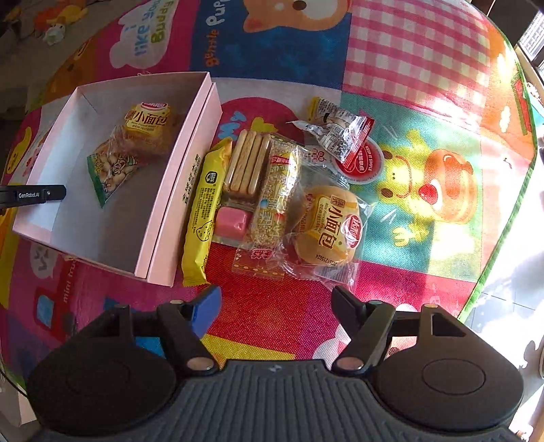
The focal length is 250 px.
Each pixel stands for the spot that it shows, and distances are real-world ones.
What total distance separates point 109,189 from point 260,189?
0.520 feet

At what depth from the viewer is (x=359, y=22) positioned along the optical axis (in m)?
0.209

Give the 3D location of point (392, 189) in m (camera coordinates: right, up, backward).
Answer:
(0.114, 0.040, -0.240)

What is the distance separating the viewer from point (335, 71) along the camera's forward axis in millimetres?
244

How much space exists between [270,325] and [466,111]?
0.335 m

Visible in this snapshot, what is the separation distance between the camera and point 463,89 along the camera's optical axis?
218mm

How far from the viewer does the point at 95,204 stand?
22.2cm

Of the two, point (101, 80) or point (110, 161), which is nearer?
point (110, 161)

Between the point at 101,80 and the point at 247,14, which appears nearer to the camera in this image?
the point at 247,14

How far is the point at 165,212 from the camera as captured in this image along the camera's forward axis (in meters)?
0.175

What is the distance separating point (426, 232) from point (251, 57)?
0.901 ft

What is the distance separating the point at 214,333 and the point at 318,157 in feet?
0.602

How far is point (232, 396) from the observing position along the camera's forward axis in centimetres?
4.5

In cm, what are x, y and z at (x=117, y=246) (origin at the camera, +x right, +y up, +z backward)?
(-15.7, -1.6, -21.2)

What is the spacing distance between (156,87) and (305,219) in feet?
0.660

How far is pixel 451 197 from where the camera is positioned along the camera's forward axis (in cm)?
23.6

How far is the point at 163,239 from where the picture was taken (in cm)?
17.7

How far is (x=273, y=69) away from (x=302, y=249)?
0.685 feet

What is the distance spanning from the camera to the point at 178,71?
0.872ft

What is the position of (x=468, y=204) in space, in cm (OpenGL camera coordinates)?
(21.4, 2.9, -23.3)
